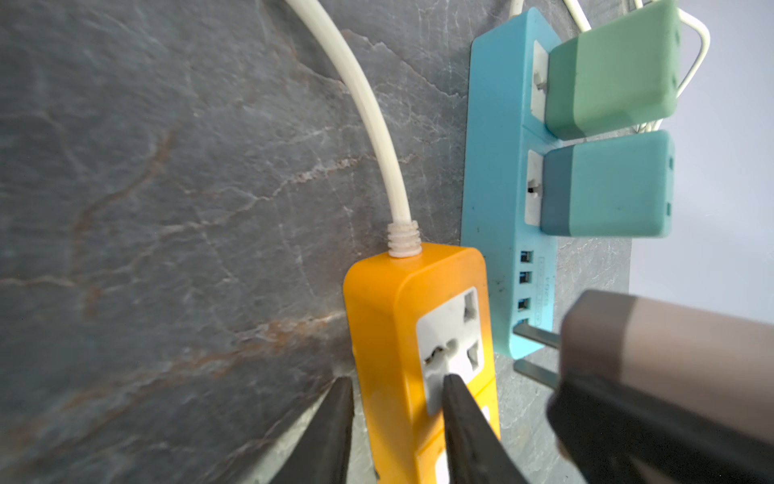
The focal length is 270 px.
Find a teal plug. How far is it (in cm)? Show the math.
Position in the image: (606, 178)
Edges: (606, 235), (607, 139)
Apparent size = sqrt((607 - 606)^2 + (235 - 139)^2) = 96 px
Real size: about 4.0 cm
Distance from the camera = focal length * real size / apparent size = 270 * 4.0 / 96 = 11.2 cm
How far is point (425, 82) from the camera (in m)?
0.128
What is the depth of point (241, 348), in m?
0.083
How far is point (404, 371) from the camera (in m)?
0.084
